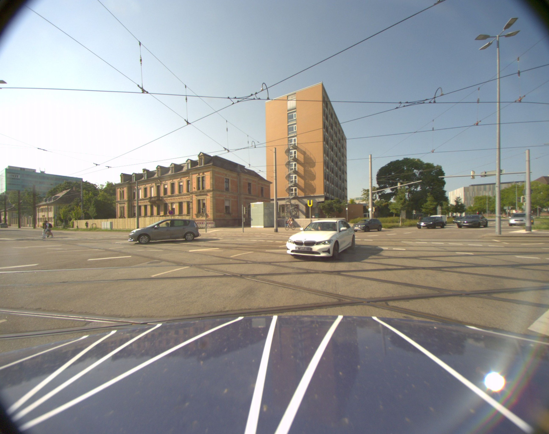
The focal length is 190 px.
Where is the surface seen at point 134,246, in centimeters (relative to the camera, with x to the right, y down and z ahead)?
(-889, 174, 1211)

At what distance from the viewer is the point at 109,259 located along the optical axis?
26.9 ft

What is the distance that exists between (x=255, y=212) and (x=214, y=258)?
24.6 m

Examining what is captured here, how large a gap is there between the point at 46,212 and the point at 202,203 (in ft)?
220

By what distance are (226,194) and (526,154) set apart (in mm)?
37019

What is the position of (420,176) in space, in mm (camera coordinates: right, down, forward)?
(42220, -12417, 56157)

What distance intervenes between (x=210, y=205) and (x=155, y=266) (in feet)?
92.7

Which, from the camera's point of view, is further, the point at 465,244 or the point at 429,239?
the point at 429,239

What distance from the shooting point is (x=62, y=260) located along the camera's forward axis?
26.2ft

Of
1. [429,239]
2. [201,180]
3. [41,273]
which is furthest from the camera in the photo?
[201,180]

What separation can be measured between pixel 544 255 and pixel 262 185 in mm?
43571

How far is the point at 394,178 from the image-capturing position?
6212 cm

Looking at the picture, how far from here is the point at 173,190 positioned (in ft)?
134

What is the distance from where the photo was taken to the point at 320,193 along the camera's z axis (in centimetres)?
5262

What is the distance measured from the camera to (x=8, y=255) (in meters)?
9.56

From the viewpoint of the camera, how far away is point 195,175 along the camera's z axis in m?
35.7

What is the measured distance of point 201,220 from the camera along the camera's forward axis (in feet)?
115

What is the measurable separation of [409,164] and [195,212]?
61433mm

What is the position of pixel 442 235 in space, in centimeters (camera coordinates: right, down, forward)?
(1350, 134, 1555)

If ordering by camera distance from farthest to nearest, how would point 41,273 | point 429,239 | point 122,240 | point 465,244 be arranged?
point 122,240
point 429,239
point 465,244
point 41,273

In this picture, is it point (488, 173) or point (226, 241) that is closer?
point (226, 241)

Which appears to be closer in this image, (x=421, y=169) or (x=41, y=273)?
(x=41, y=273)

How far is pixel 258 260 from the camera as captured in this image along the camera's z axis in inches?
301
